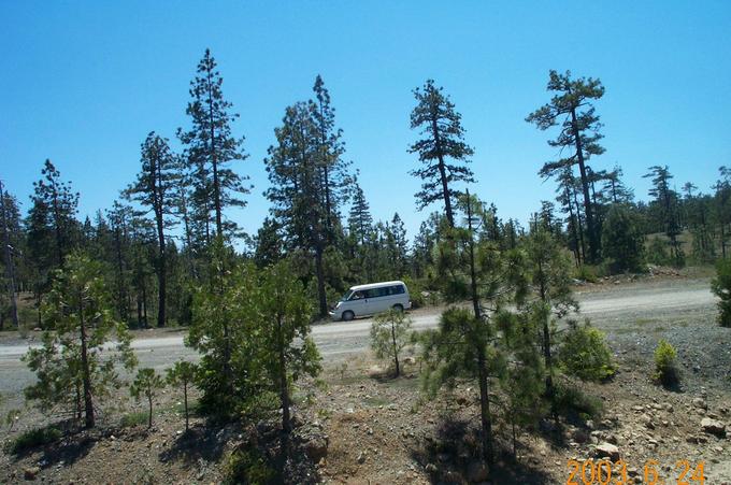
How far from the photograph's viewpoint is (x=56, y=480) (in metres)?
7.45

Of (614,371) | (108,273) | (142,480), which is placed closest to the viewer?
(142,480)

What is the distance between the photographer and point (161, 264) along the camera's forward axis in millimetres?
29766

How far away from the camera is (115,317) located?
9172 mm

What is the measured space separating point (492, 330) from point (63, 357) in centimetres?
794

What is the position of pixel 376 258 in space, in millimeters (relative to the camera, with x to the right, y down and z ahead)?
(1279, 1828, 50688)

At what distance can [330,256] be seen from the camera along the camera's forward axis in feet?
90.3

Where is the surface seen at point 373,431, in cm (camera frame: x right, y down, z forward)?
(15, 353, 835)

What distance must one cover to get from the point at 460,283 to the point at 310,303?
2.73 m

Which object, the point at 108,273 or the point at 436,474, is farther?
the point at 108,273

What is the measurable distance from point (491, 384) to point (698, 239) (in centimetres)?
6411

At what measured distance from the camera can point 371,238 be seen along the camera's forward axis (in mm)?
65875

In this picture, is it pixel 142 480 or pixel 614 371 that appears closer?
pixel 142 480

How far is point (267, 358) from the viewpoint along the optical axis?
7.59m

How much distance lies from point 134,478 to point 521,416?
6.69 metres

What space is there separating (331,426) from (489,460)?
290cm

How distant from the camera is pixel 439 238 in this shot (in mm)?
8070

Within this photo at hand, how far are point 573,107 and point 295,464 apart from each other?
99.9 ft

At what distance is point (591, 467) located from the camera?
26.3 feet

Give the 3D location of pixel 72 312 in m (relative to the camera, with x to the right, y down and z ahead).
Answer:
(-5.71, 1.36, 8.72)

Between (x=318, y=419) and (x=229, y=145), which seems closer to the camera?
(x=318, y=419)

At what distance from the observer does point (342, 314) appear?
23.2m

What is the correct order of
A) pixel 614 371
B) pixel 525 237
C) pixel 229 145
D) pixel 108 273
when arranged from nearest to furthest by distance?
1. pixel 525 237
2. pixel 614 371
3. pixel 229 145
4. pixel 108 273
